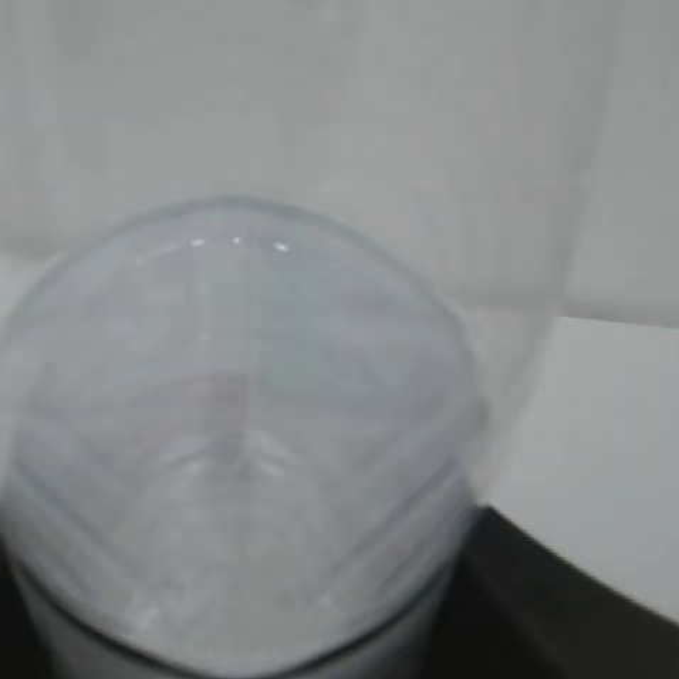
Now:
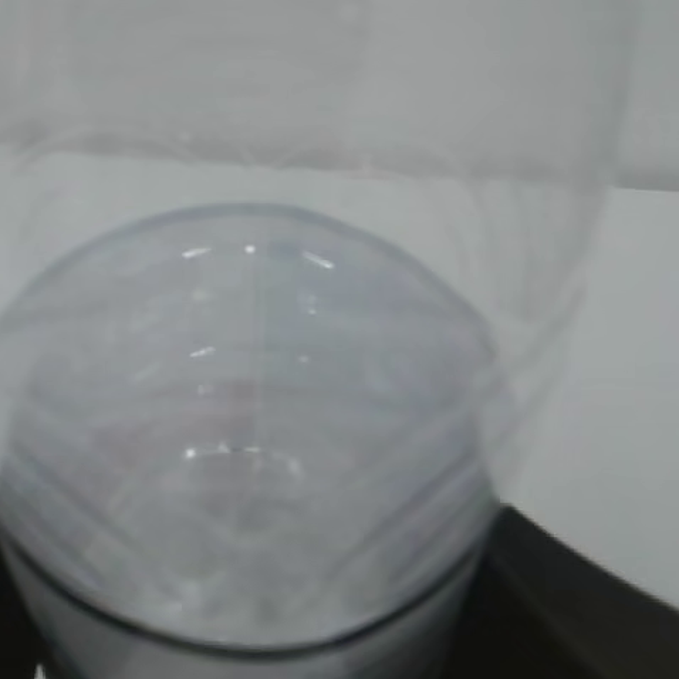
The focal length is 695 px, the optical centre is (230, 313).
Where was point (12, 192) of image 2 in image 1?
[5, 294]
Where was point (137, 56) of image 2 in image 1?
[125, 182]
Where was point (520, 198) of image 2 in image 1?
[458, 316]
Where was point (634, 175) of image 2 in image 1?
[557, 299]
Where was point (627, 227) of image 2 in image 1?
[548, 349]
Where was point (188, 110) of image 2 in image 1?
[168, 228]
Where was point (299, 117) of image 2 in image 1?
[266, 238]
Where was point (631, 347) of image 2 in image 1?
[544, 464]
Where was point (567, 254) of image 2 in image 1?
[495, 373]
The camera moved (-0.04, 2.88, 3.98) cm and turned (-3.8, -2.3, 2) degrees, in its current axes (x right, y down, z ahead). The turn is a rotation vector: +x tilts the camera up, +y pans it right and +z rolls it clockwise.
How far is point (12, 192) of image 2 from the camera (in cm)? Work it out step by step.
Same point in image 1: (5, 294)
Lens distortion: small
Without the rotation = (5, 294) rotated by (3.8, 2.3, -2) degrees = (33, 256)
Disparity in y = 256 - 192 = 64 px
Pixels from centre = 256 - 313 = -57 px
Depth = (focal length × move down - pixels from centre × move ahead) / disparity = (695 × 2.88 - (-57) × 3.98) / 64 = (2001.6 - (-226.86)) / 64 = 2228.46 / 64 = 34.8 cm
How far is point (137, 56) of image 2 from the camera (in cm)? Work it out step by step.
Same point in image 1: (125, 182)
Lens distortion: small
Without the rotation = (125, 182) rotated by (3.8, 2.3, -2) degrees = (147, 138)
Disparity in y = 138 - 56 = 82 px
Pixels from centre = 138 - 313 = -175 px
Depth = (focal length × move down - pixels from centre × move ahead) / disparity = (695 × 2.88 - (-175) × 3.98) / 82 = (2001.6 - (-696.5)) / 82 = 2698.1 / 82 = 32.9 cm
